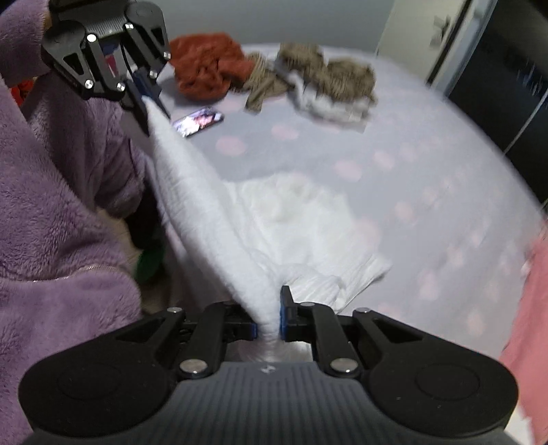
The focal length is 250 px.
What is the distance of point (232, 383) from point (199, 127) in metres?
0.497

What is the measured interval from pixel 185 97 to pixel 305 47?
357mm

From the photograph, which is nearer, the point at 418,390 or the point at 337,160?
the point at 418,390

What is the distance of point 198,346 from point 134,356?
0.061 ft

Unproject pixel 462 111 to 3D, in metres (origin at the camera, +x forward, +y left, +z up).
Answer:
(1.738, -1.804, 1.152)

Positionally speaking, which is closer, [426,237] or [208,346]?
[208,346]

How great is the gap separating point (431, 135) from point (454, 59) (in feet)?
6.615

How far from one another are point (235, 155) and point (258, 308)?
366mm

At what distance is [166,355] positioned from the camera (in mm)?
66

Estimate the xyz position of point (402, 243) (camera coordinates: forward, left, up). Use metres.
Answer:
(0.366, -0.203, -0.019)

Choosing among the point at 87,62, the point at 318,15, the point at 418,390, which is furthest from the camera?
the point at 318,15

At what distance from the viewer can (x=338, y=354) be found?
6.3 centimetres

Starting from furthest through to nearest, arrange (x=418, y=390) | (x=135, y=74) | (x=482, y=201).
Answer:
(x=482, y=201), (x=135, y=74), (x=418, y=390)

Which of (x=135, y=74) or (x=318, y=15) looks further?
(x=318, y=15)

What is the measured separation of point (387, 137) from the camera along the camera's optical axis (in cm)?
53.6

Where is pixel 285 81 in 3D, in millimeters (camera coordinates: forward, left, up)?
(601, -34, 402)

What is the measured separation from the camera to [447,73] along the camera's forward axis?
1663 millimetres

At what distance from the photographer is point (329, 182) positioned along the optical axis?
40.4 cm

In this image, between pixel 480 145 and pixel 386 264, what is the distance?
876 mm

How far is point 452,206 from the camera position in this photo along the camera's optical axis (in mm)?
455

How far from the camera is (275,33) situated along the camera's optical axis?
174.9 centimetres

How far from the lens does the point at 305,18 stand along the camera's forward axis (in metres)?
1.687

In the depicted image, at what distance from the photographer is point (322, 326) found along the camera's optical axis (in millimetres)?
79
